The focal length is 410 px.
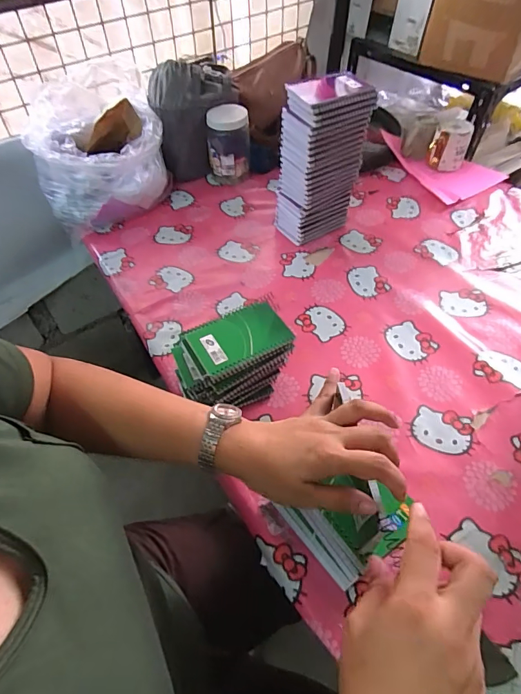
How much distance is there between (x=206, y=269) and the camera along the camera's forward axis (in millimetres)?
842

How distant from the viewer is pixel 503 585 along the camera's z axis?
1.647 feet

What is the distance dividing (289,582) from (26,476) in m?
0.356

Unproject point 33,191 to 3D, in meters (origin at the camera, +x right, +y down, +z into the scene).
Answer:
(-0.530, -0.363, 0.917)

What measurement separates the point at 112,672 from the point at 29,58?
1.052m

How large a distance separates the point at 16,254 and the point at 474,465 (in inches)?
39.84

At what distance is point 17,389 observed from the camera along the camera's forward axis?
33.8cm

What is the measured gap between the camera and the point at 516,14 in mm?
864

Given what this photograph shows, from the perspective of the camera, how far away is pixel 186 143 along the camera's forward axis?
37.65 inches

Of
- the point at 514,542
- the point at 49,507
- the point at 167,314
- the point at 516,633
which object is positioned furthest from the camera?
the point at 167,314

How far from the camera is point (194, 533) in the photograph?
55.6 centimetres

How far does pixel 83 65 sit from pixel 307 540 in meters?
1.021

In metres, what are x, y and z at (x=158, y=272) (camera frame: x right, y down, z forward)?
(-0.212, -0.154, 0.832)

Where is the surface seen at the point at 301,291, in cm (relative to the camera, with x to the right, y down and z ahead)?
(7.4, -10.8, 80.3)

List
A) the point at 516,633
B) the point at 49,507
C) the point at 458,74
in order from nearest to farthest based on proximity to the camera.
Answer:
1. the point at 49,507
2. the point at 516,633
3. the point at 458,74

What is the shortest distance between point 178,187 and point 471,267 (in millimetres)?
686

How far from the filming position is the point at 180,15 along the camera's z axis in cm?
94.2

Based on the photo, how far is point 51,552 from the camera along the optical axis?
24.2 centimetres

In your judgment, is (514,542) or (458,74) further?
(458,74)

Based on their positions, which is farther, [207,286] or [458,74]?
[458,74]

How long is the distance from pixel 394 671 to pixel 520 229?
3.050 feet

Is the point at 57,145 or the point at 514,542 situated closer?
the point at 514,542

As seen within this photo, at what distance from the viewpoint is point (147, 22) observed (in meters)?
0.918
